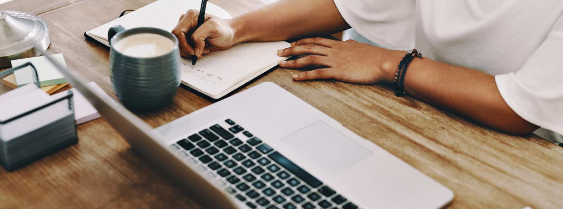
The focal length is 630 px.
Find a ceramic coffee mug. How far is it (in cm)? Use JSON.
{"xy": [143, 66], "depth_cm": 75.1}
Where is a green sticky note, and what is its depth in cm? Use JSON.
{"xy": [42, 70], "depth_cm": 85.3}
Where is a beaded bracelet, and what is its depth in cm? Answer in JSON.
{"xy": [403, 72], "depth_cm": 91.8}
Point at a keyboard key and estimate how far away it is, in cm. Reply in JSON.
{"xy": [295, 169], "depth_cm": 73.6}
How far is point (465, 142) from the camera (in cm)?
82.0
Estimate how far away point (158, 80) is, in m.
0.776
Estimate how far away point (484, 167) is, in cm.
77.9
